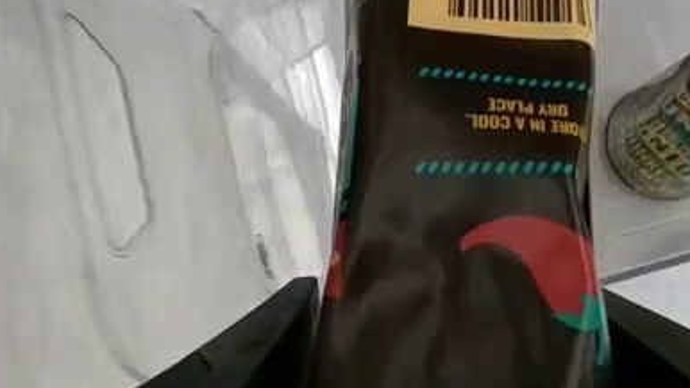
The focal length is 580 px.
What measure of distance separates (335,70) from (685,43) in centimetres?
15.3

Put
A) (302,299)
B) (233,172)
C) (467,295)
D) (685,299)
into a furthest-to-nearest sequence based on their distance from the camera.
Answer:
(233,172)
(685,299)
(302,299)
(467,295)

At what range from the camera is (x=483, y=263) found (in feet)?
0.231

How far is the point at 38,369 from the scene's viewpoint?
10.58 inches

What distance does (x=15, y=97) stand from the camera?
289 mm

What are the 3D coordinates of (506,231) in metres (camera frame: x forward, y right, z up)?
(0.072, 0.020, -0.005)

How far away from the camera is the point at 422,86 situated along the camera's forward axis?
0.261 feet

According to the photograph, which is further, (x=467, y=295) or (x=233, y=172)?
(x=233, y=172)

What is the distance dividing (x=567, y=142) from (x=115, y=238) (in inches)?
9.35

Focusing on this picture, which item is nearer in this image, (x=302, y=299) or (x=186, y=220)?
(x=302, y=299)

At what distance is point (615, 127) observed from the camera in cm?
22.2

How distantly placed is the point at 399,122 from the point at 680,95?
0.121m

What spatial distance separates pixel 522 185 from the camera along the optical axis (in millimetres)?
74

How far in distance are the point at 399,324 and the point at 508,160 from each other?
2.6 cm

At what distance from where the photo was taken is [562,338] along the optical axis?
2.65 inches

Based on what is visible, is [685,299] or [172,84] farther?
[172,84]

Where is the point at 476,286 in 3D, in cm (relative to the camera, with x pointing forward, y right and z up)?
(7.0, 1.6, -1.1)

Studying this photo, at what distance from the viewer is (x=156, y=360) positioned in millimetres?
260

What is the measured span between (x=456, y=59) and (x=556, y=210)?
0.025 meters

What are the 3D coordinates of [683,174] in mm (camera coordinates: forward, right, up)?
(181, 111, 6)

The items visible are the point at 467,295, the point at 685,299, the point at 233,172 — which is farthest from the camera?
the point at 233,172

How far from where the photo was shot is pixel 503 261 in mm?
70

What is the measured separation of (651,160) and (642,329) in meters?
0.135
